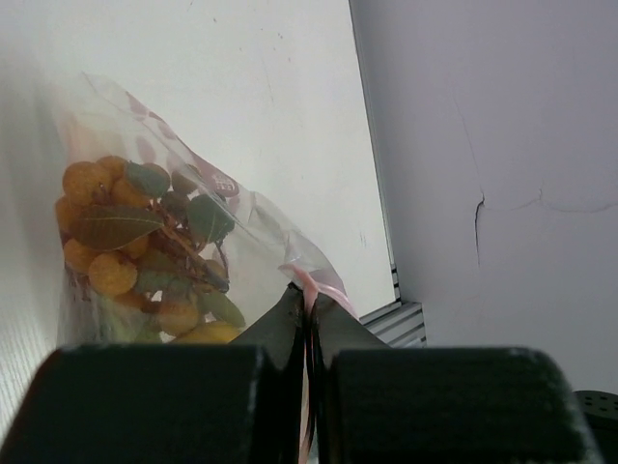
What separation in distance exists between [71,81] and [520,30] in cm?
59.8

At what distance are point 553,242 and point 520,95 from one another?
0.752 ft

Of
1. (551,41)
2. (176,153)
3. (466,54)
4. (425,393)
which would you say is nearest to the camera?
(425,393)

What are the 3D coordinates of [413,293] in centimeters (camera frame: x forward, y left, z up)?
(77.4, -20.8, -12.0)

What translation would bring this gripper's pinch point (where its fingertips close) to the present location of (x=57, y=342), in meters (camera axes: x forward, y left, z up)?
(0.221, 0.251, -0.089)

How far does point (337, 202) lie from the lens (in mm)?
644

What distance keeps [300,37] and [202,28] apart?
176mm

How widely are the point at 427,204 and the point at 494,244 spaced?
0.141 meters

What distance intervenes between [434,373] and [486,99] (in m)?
0.672

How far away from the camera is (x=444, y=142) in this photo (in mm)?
669

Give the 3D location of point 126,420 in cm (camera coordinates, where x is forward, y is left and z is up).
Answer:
(3.1, 1.5, -1.5)

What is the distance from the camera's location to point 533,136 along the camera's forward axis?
0.565 meters

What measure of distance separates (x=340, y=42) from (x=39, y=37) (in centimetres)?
45.9

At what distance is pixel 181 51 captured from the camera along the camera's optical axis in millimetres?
472

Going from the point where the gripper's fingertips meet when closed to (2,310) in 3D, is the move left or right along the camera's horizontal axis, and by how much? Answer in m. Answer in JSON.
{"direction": "left", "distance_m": 0.284}

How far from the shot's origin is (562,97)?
0.529 metres

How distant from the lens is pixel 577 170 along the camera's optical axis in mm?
533

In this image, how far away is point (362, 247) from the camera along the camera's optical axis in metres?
0.679

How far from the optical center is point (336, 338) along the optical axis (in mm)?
84

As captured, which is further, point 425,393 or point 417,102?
point 417,102

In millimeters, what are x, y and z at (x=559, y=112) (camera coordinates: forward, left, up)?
(535, -354, 175)

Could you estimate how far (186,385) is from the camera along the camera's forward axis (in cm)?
3.2

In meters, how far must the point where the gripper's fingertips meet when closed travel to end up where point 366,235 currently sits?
0.547

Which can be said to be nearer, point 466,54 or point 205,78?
point 205,78

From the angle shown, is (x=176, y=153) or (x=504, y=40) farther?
(x=504, y=40)

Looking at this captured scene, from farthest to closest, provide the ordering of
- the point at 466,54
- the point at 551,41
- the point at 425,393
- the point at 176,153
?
the point at 466,54 → the point at 551,41 → the point at 176,153 → the point at 425,393

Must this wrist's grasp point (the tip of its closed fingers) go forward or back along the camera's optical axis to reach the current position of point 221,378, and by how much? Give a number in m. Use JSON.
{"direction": "back", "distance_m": 0.117}
